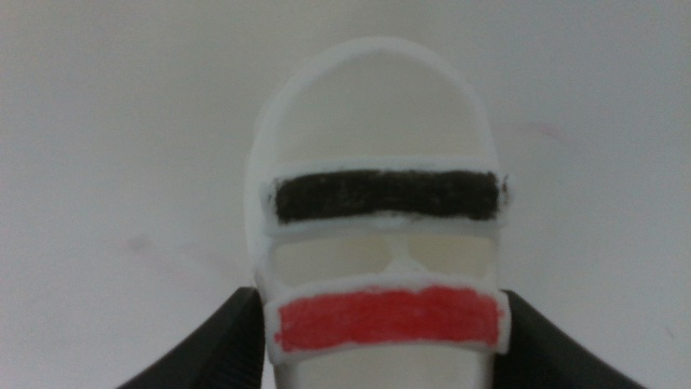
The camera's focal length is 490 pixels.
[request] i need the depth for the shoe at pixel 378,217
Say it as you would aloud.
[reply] Nine centimetres
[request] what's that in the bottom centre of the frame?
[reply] It's a white, round-ended object that looks like a slipper or sandal, with two coloured bands across it.
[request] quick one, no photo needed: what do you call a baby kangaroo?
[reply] A joey
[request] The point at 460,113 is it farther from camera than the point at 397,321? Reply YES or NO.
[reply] YES
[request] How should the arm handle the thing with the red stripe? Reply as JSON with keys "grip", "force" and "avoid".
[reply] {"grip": "from both sides", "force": "gentle", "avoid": "rubbing the coloured bands"}
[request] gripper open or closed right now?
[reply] Partly open
